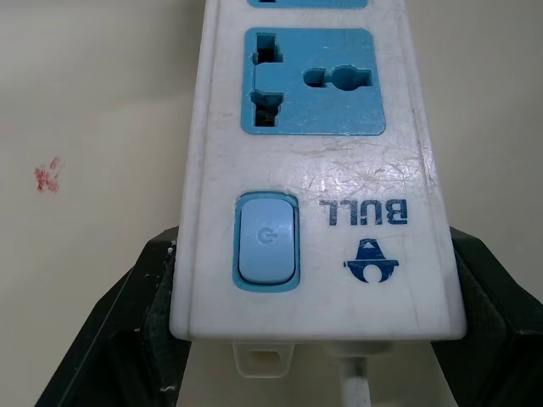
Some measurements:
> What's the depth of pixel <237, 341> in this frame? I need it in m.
0.063 metres
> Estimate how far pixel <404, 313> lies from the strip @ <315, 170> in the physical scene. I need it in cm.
3.4 centimetres
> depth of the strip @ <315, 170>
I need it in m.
0.074 metres
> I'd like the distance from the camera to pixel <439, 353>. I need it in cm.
7.3 centimetres
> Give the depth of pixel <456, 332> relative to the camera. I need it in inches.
2.5 inches
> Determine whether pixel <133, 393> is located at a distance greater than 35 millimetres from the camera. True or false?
true
